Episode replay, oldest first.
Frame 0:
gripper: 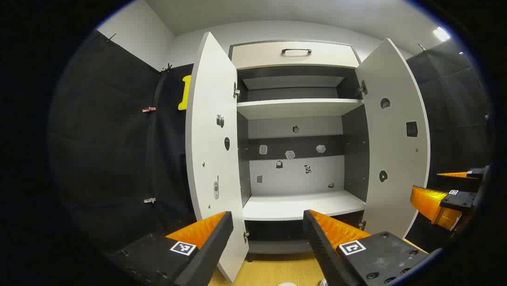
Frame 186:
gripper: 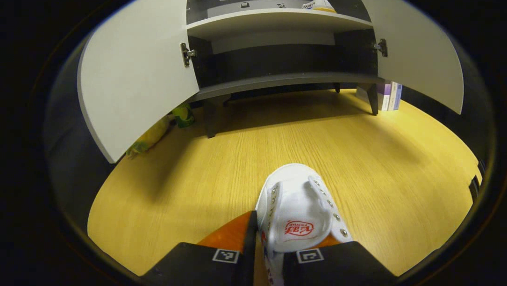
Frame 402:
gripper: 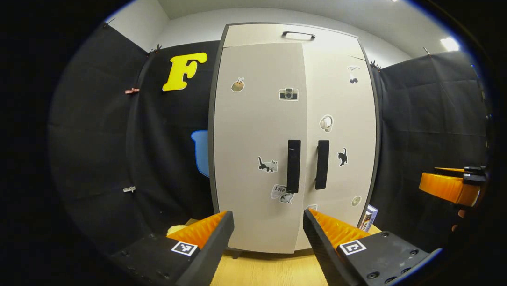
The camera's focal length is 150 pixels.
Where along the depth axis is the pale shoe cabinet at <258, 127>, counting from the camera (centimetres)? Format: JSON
{"answer_cm": 37.0}
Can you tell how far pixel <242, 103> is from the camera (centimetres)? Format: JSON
{"answer_cm": 37.8}
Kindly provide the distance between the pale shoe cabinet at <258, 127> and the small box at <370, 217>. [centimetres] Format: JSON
{"answer_cm": 65.9}
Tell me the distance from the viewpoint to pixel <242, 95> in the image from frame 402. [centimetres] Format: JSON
{"answer_cm": 37.7}
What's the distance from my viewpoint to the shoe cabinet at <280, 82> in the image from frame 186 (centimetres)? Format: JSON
{"answer_cm": 28.5}
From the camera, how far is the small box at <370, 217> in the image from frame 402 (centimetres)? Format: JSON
{"answer_cm": 42.9}
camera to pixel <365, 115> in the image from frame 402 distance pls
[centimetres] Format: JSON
{"answer_cm": 33.8}
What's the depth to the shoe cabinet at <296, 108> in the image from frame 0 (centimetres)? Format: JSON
{"answer_cm": 55.8}
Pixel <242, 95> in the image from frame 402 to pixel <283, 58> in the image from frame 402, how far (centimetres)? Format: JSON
{"answer_cm": 16.4}
